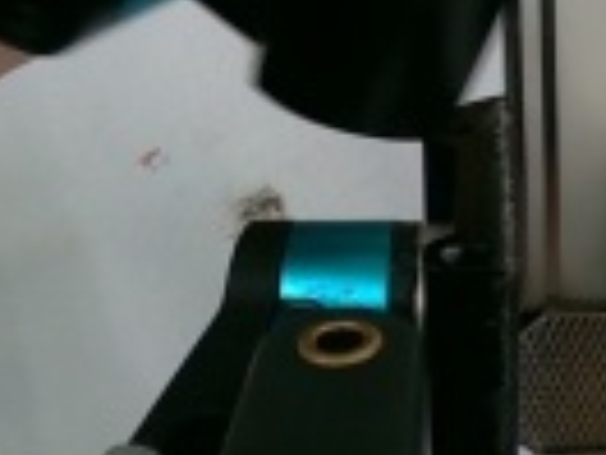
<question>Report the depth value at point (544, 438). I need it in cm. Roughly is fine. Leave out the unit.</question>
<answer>10</answer>
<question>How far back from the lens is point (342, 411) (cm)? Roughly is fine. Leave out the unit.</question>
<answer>6</answer>
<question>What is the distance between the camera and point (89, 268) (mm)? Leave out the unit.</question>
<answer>353</answer>
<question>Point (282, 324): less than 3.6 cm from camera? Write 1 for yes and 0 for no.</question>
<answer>0</answer>
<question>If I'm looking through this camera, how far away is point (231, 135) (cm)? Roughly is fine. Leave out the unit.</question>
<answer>38</answer>
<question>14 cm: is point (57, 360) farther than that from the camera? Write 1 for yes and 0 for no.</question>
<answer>1</answer>
